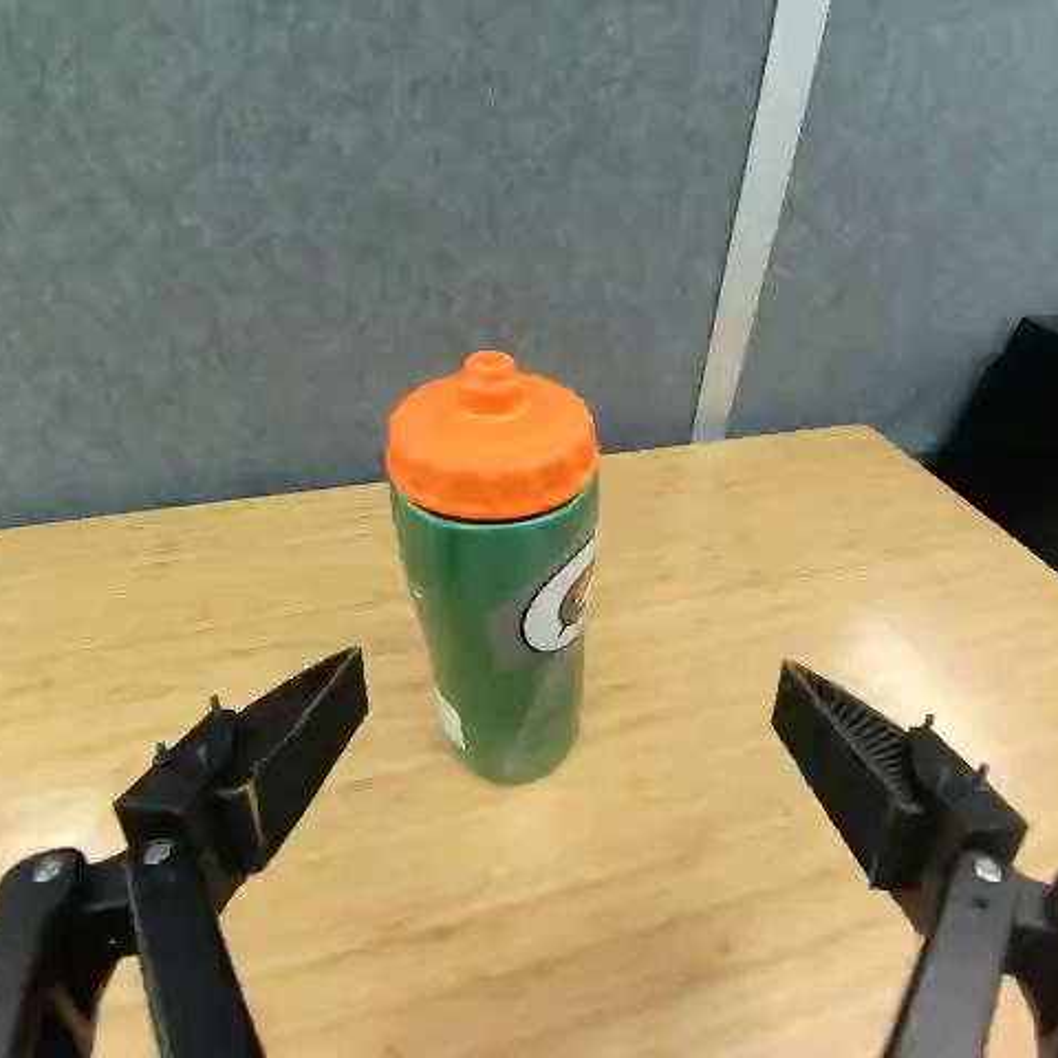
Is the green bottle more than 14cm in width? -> No
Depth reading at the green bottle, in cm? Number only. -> 15.0
